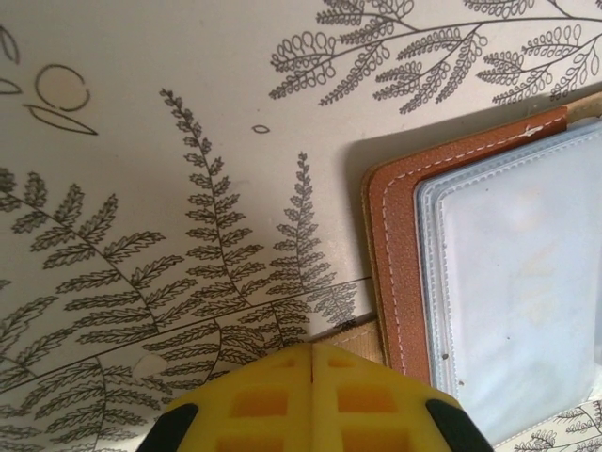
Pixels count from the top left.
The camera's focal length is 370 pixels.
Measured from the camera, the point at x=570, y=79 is 4 in away.
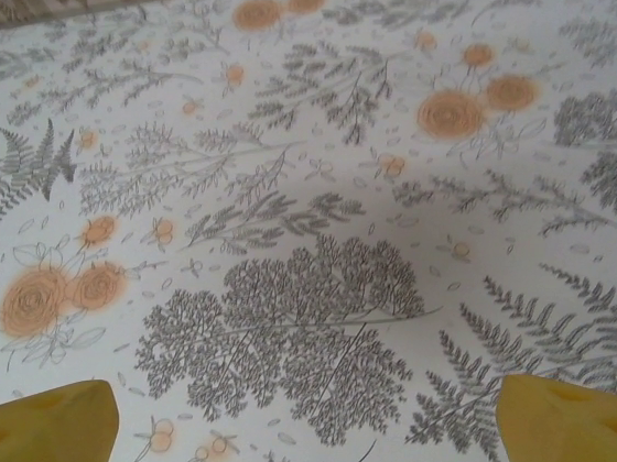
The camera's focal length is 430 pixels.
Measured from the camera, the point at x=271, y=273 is 10 in away.
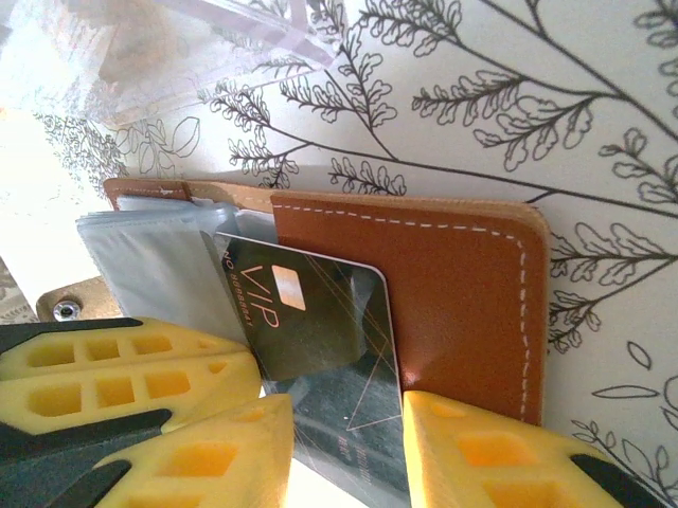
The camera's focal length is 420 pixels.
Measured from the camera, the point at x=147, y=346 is 5 in away.
